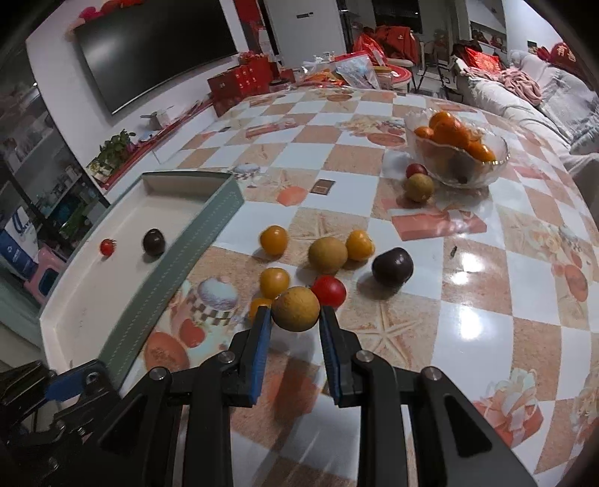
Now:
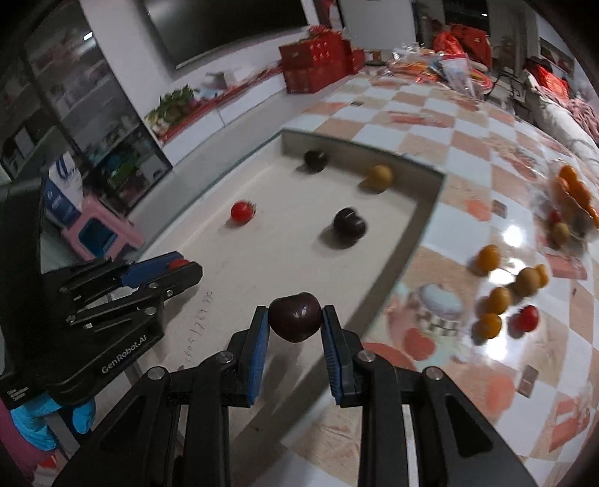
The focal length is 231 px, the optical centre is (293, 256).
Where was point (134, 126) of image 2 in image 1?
[78, 176]
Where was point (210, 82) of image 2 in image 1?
[146, 124]
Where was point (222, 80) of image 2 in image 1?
[156, 120]
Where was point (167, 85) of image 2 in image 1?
[106, 132]
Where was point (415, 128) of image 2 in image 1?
[262, 137]
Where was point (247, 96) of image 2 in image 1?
[180, 133]
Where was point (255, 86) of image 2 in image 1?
[187, 122]
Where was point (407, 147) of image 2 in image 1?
[242, 158]
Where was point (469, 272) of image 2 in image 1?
[253, 260]
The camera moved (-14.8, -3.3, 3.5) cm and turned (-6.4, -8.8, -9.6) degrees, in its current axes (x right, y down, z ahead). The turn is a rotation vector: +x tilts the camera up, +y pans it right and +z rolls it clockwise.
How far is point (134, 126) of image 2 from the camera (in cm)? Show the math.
Match in image 1: (78, 176)
Lens distortion: too large to triangulate
Estimated depth: about 109.6 cm
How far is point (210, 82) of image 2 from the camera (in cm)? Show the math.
Match in image 1: (146, 124)
Lens distortion: too large to triangulate
Estimated depth: about 149.7 cm
